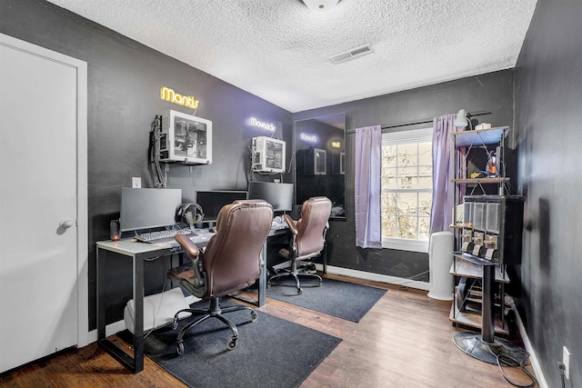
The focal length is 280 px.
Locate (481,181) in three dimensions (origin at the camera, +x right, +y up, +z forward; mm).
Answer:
(1917, 128, 2805)

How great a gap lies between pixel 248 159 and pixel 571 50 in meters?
3.27

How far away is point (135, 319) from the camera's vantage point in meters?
1.94

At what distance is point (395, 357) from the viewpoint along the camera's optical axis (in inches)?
83.3

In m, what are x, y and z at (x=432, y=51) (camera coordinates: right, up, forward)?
(1.41, 1.42, 2.78)

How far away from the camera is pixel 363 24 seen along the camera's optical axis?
92.6 inches

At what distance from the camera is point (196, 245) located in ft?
7.67

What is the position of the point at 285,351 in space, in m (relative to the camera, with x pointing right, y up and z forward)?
(-0.05, -1.23, 2.17)

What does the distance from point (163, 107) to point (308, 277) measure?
289 centimetres

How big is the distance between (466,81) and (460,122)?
27.3 inches

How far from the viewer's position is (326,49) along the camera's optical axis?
277 cm

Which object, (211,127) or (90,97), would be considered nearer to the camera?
(90,97)

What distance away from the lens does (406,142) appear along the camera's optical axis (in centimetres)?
388

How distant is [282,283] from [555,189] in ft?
9.80

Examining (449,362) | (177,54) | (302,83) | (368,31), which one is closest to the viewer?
(449,362)

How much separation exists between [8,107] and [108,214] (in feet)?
3.26

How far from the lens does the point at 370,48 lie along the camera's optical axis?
8.95ft

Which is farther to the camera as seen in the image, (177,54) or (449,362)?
(177,54)

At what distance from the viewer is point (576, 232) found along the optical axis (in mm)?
1293

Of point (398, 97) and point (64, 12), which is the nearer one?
point (64, 12)

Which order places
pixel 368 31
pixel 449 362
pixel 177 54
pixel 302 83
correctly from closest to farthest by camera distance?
pixel 449 362
pixel 368 31
pixel 177 54
pixel 302 83

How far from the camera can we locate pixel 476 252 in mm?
2215

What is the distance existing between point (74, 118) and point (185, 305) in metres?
1.90
